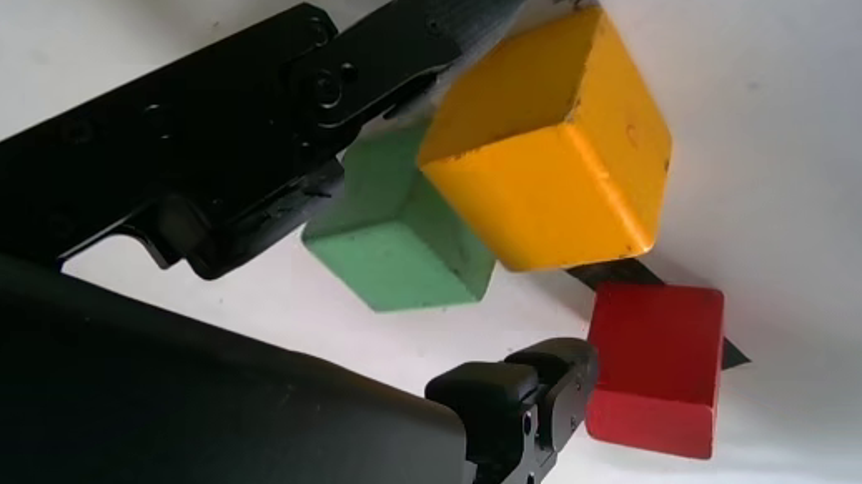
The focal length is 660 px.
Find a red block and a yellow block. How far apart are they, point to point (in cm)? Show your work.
Red block: pixel (654, 333), depth: about 23.9 cm
Yellow block: pixel (548, 143), depth: about 15.3 cm
Gap in the image plane: about 7.9 cm
Depth gap = 23.9 - 15.3 = 8.6 cm
Straight-line distance = sqrt(gap in the image plane^2 + depth gap^2) = sqrt(7.9^2 + 8.6^2) = 11.7 cm
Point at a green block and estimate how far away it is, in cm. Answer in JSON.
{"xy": [388, 238], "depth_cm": 20.9}
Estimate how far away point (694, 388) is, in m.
0.221
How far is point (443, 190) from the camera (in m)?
0.179
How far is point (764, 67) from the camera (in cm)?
17.0
